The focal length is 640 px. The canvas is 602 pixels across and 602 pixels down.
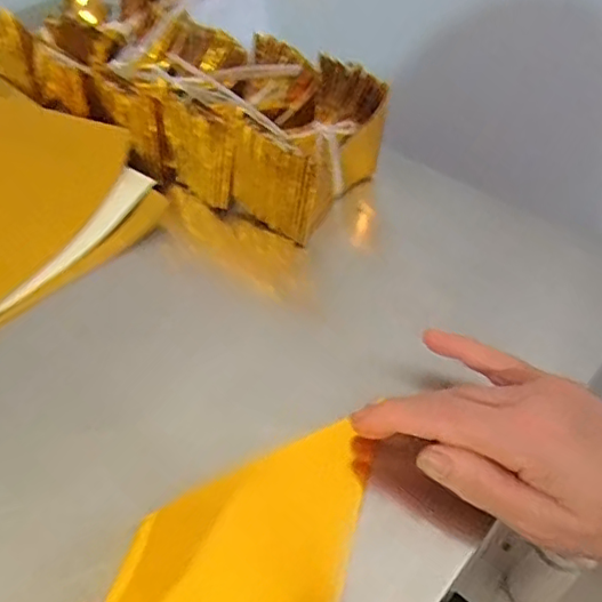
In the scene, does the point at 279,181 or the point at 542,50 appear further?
the point at 542,50

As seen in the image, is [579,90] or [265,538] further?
[579,90]

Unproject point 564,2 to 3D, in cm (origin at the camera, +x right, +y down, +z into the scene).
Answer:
(23.6, -26.6, 56.9)

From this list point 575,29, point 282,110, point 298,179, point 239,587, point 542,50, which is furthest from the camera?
point 542,50

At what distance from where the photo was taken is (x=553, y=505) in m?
0.27

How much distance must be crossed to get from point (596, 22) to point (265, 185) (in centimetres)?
36.0

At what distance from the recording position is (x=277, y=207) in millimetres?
424

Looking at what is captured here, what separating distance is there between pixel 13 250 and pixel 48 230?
3.9 cm

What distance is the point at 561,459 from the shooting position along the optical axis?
0.895 feet

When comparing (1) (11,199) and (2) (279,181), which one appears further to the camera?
(1) (11,199)

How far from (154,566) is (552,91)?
0.66 m

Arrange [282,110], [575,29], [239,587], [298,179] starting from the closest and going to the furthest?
1. [239,587]
2. [298,179]
3. [282,110]
4. [575,29]

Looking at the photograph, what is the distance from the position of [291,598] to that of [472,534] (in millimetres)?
95

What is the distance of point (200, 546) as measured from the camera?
29.7cm

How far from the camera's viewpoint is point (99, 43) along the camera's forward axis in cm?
49.7

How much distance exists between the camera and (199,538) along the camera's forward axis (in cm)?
29.8

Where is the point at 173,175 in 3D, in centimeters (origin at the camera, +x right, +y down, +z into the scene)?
(-9.4, -9.3, 47.5)

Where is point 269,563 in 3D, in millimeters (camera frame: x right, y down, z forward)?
(-15, 124, 300)

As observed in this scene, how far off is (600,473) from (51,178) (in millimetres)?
544

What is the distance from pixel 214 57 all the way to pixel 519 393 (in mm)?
329

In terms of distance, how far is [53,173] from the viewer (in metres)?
0.62

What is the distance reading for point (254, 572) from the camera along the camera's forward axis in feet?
0.97

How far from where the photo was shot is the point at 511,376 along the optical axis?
1.063 feet
